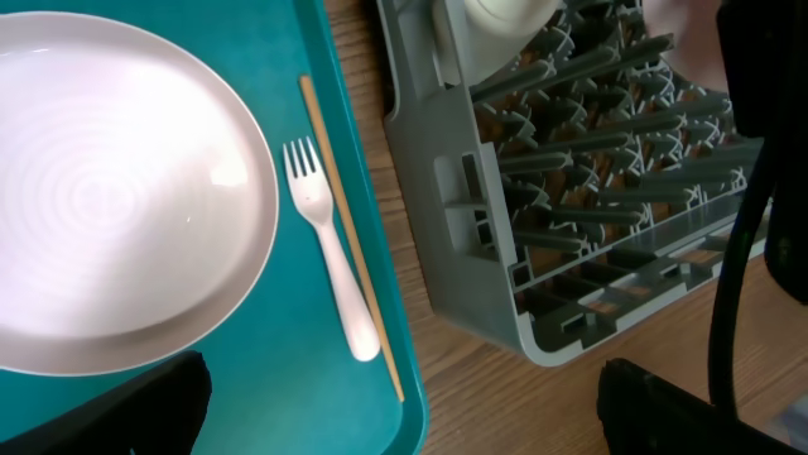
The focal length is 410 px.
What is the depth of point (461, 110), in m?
0.208
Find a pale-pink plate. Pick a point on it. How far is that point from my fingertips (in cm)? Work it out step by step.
Where the fingertips would meet: at (401, 373), depth ≈ 9.5 cm
Pale-pink plate: at (115, 190), depth ≈ 22.7 cm
Ahead = object depth − fingertip depth = 22.7 − 9.5 = 13.2 cm
Right of the fingertips ≈ -16.1 cm
Down from the fingertips ≈ -5.5 cm
Total distance = √(ahead² + right² + down²) = √(13.2² + (-16.1)² + (-5.5)²) = 21.5 cm
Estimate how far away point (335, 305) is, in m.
0.284
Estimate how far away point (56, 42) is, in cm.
21.1
